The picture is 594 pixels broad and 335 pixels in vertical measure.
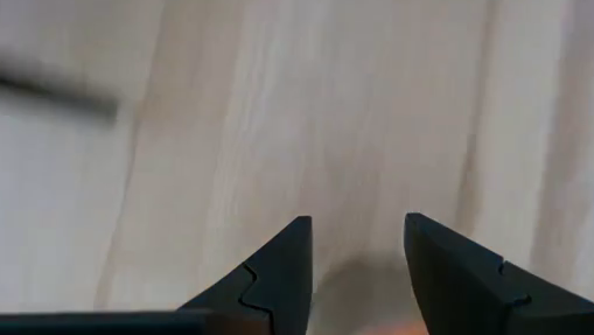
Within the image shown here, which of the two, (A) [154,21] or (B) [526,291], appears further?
(A) [154,21]

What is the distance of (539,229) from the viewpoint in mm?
218

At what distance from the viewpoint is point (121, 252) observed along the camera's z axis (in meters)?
0.22

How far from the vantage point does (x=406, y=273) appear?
0.22 m

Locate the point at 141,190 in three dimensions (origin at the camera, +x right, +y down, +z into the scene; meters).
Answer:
(-0.089, 0.013, 0.223)

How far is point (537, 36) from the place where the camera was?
21.9 cm

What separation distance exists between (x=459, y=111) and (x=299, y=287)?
179 millimetres

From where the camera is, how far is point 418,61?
8.68 inches

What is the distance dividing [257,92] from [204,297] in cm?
17.2

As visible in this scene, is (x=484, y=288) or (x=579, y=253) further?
(x=579, y=253)

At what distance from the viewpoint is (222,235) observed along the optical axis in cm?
22.2

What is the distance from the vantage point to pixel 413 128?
22.0cm

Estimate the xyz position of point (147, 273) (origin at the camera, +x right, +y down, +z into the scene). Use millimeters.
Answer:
(-85, 61, 223)

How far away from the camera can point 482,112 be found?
0.22m

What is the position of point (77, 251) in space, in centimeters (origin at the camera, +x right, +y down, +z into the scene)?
(-12.5, 4.8, 22.3)

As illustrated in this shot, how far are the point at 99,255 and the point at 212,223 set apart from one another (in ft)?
0.22

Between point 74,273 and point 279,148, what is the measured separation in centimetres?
13.7

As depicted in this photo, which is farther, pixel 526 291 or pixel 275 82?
pixel 275 82

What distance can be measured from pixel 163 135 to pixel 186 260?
73 mm

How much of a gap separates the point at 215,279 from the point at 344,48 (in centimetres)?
15.5

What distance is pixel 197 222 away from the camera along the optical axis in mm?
222
